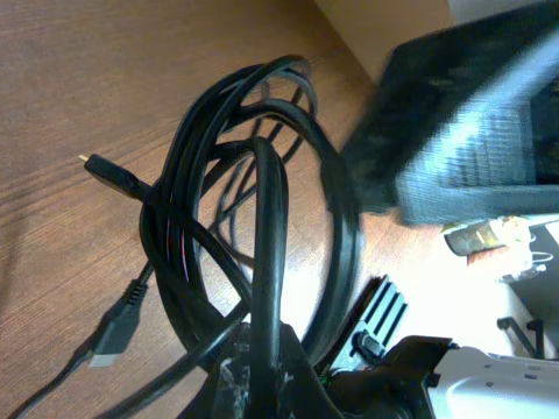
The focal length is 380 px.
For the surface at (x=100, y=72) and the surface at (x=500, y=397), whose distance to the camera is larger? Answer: the surface at (x=100, y=72)
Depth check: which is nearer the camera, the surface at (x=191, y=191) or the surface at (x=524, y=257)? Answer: the surface at (x=191, y=191)
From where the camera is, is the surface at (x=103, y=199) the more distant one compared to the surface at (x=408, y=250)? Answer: no
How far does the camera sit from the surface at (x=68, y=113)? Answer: 38.8 centimeters
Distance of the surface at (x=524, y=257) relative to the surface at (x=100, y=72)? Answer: 233.7 centimeters
